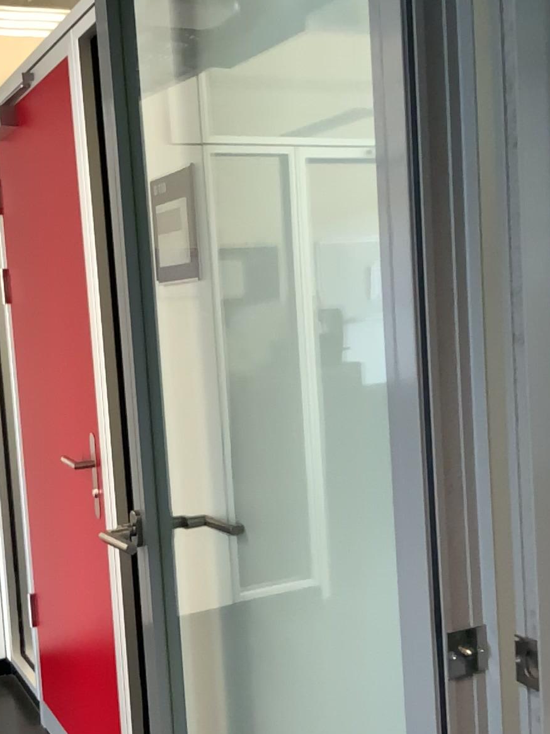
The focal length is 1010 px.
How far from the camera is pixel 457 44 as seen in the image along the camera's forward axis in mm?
1072

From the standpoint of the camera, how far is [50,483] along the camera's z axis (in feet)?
10.5

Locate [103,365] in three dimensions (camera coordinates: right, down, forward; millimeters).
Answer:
(-313, -3, 1832)

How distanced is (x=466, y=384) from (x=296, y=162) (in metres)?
0.56

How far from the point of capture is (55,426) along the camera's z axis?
312 centimetres

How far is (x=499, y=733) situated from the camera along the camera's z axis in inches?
45.5

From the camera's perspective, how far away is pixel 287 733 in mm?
1714

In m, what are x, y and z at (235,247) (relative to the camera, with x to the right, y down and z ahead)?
(-0.07, -0.20, 1.74)

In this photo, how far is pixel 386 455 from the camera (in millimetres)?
1366

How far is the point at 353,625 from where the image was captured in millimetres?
1488

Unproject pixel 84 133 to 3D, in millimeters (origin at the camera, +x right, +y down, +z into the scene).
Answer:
(-345, -421, 1832)

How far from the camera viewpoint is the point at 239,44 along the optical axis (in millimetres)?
1662

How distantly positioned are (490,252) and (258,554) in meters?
0.82

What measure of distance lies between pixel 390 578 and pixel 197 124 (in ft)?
2.99

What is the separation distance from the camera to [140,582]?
5.97ft

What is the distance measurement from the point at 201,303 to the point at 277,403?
33 cm

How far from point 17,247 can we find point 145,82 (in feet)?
4.53
